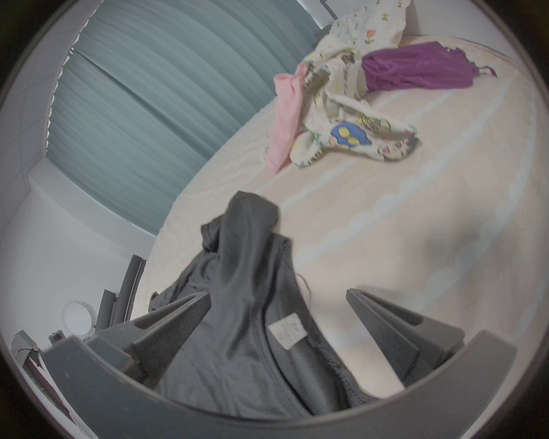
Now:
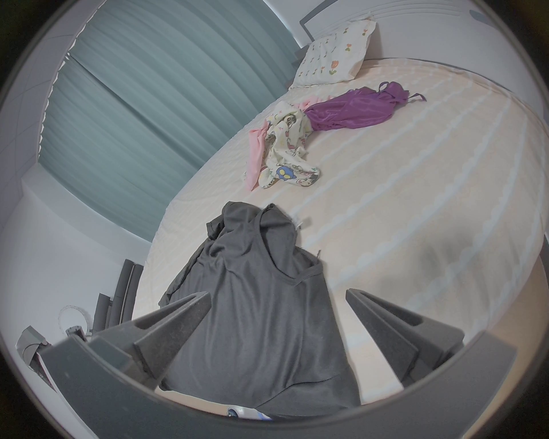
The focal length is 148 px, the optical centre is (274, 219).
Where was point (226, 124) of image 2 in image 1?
[240, 111]
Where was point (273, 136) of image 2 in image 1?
[323, 75]
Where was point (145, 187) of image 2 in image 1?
[153, 180]
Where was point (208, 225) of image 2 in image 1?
[203, 228]
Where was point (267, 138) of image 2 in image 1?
[310, 82]
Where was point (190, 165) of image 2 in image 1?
[200, 156]
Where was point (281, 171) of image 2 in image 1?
[343, 131]
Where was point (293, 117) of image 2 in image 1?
[351, 56]
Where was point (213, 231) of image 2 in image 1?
[211, 239]
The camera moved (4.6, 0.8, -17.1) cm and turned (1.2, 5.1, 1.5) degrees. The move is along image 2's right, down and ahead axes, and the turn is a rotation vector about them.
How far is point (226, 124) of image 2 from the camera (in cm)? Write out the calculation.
Match in image 1: (240, 111)
Lens distortion: too large to triangulate
Estimated depth ≈ 129.7 cm
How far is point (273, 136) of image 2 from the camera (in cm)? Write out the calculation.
Match in image 1: (323, 75)
Lens distortion: too large to triangulate
Estimated depth ≈ 32.6 cm
